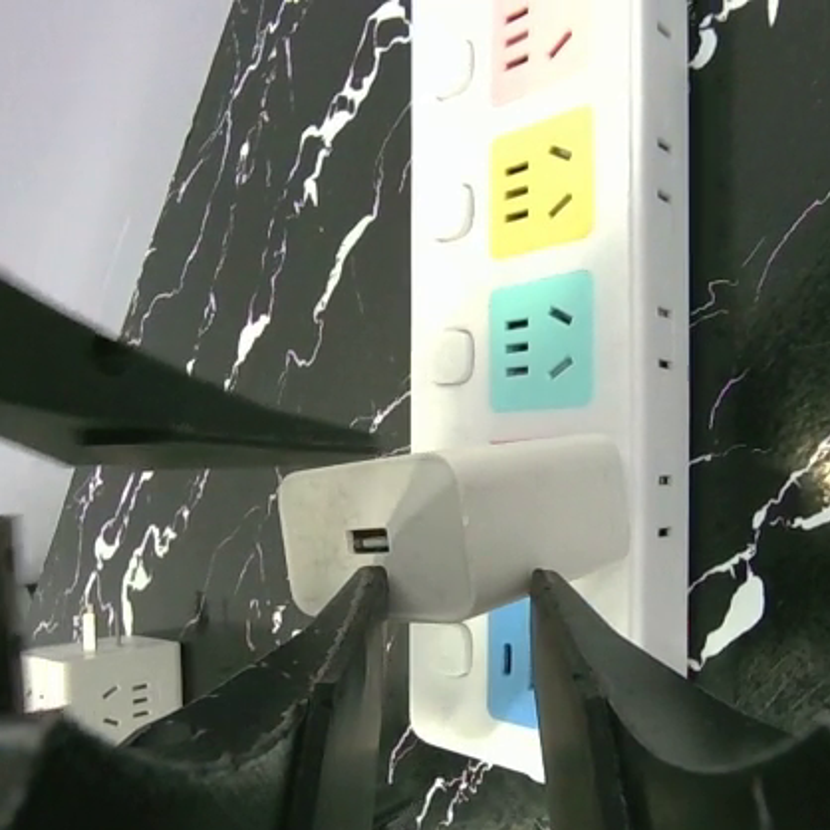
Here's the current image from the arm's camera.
- Which of the plug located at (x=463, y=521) or the white power strip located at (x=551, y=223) would a wiper moving upward from the image's bottom border reach sooner?
= the plug
- Which way does the white power strip travel if it's shoved outward, away from the photo's middle, right or left?
= right
- Suppose a sheet of paper hides the photo's left half. Would most of the white power strip be hidden?
= no
- In pixel coordinates where y counts downward from the top row, which of the plug or the white power strip has the larger y value?
= the plug
